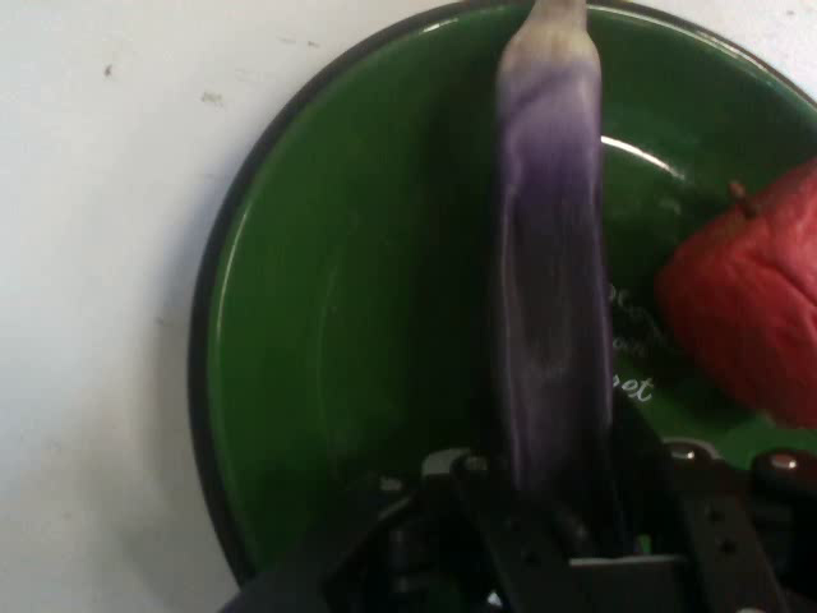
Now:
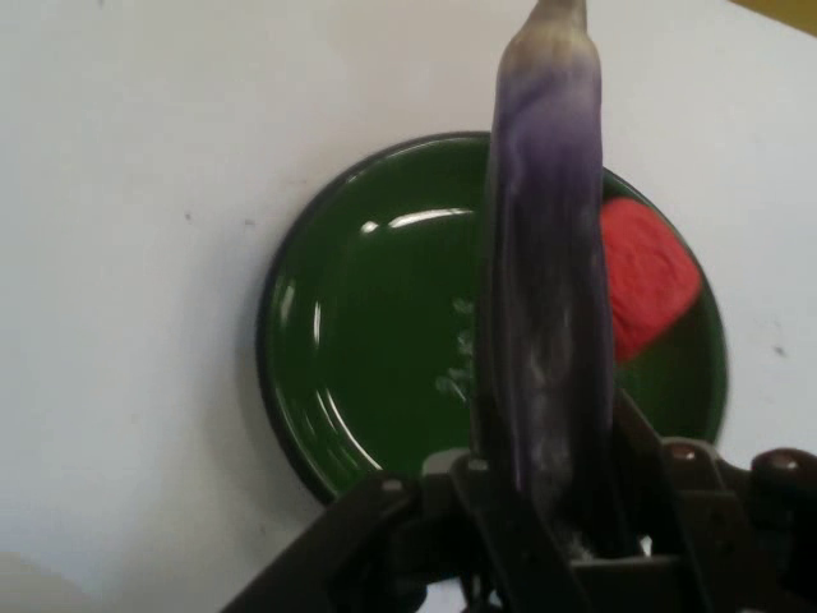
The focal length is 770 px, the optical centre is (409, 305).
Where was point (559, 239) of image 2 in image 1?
moved
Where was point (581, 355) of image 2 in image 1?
moved
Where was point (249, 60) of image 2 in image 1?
out of view
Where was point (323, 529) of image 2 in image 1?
on the gripper
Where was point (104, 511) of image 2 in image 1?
out of view
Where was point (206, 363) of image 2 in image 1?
[109, 333]
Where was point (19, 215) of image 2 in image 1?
out of view
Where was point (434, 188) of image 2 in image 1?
hidden
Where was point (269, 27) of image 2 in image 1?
out of view
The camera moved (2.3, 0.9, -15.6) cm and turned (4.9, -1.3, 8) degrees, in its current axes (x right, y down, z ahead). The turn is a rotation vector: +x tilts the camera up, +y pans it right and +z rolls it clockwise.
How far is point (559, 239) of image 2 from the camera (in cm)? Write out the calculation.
In image 1: it moved, so can't triangulate
Depth by eye ≈ 17.4 cm
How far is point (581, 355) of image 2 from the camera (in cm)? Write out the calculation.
In image 1: it moved, so can't triangulate
Depth by eye ≈ 16.8 cm
